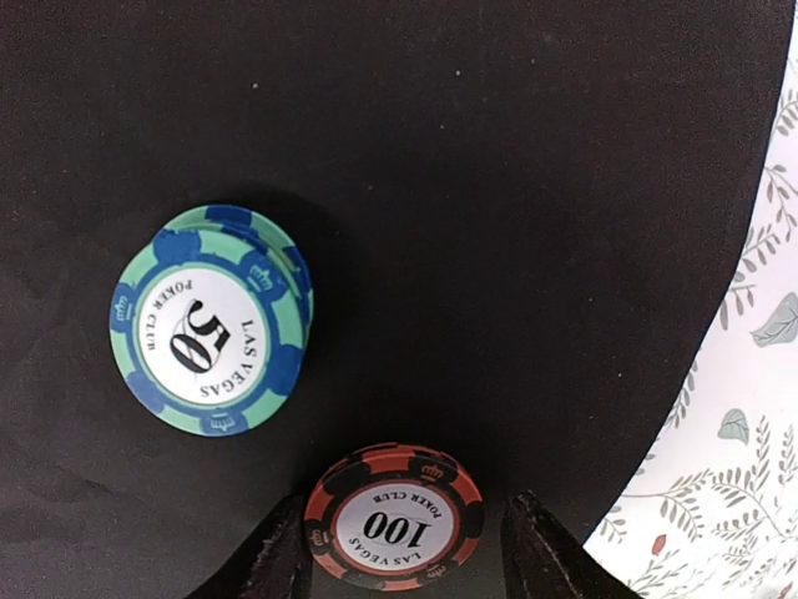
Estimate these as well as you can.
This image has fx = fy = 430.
distance from camera to the dealer disc seen at (394, 514) (centimetres) = 8
